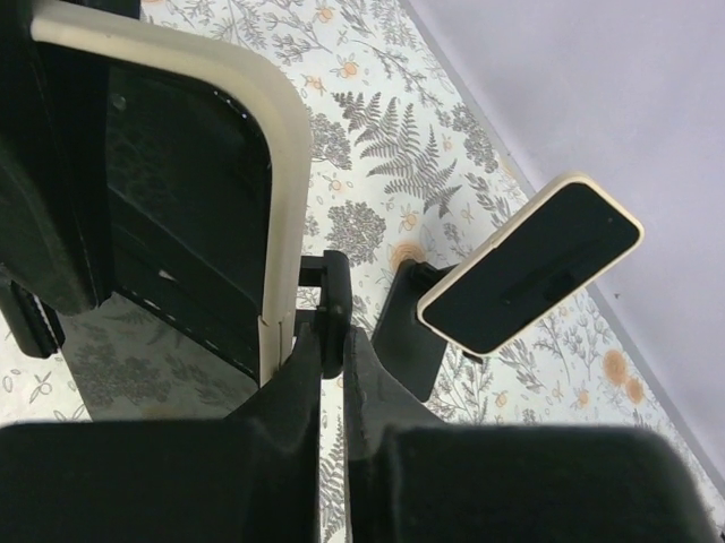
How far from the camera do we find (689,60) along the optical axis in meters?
0.410

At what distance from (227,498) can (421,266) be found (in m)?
0.412

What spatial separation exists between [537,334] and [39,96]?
0.508 metres

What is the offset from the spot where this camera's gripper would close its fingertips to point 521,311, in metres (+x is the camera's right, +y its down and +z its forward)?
(0.123, 0.009, 0.212)

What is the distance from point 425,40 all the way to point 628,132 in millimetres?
225

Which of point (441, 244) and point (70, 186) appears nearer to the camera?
point (70, 186)

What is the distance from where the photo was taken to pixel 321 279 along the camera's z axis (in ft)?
0.458

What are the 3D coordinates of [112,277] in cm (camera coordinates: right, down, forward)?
(-6.1, 0.2, 11.7)

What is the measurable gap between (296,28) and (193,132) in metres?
0.413

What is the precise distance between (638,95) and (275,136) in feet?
1.567

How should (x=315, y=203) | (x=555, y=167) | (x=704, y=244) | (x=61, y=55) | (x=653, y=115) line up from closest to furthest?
(x=61, y=55), (x=315, y=203), (x=653, y=115), (x=704, y=244), (x=555, y=167)

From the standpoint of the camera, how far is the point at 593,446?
0.034 meters

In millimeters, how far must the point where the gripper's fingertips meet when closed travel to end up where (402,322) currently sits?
287

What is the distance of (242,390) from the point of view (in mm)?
145

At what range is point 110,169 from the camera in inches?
3.84

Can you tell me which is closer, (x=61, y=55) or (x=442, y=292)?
(x=61, y=55)

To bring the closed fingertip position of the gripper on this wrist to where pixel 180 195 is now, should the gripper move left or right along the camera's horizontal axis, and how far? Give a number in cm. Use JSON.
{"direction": "left", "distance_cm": 2.9}

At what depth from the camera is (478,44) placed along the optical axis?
526mm

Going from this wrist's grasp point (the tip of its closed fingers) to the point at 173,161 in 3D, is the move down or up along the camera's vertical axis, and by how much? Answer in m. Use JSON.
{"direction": "up", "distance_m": 0.041}

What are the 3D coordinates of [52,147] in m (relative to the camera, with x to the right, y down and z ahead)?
(-0.055, -0.022, 0.084)

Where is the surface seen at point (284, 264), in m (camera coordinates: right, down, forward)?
(-0.015, -0.001, 0.093)

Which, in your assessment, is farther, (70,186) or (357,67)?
(357,67)

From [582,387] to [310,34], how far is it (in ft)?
1.492

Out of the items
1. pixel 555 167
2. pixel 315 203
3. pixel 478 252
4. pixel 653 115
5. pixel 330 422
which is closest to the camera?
pixel 330 422

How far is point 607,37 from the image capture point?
1.445ft

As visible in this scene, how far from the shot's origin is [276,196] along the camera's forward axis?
0.266 ft

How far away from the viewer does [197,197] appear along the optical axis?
0.097 m
